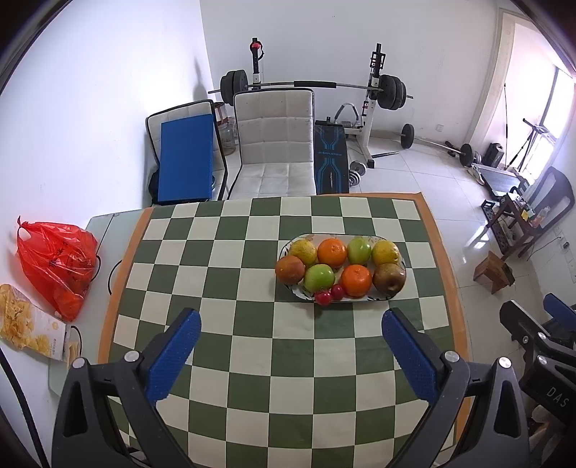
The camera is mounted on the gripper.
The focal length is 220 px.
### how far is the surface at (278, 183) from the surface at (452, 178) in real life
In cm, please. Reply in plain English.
Around 187.3 cm, point to point.

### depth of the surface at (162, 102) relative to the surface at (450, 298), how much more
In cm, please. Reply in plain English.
55.9 cm.

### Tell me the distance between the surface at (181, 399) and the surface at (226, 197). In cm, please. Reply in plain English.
It's about 92.3 cm.

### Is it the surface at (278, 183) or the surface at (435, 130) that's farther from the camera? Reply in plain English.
The more distant is the surface at (435, 130).

